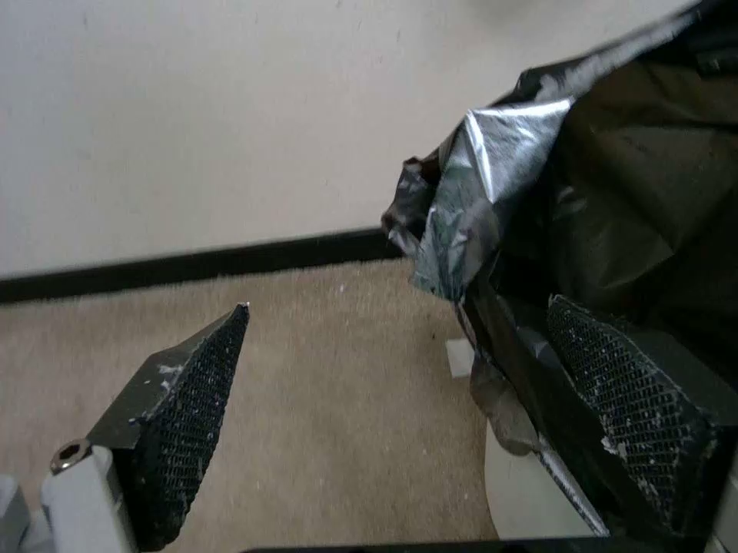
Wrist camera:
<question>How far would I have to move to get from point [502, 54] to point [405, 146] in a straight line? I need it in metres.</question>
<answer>0.166 m</answer>
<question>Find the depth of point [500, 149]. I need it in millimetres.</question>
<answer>That's 241 mm.</answer>
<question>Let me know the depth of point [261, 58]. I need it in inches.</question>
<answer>It's roughly 20.3 in from the lens.</answer>
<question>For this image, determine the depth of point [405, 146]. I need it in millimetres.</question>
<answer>590 mm, roughly.</answer>
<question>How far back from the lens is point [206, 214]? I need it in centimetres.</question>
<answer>The camera is 63.9 cm from point [206, 214].</answer>
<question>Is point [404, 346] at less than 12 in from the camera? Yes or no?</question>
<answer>no</answer>
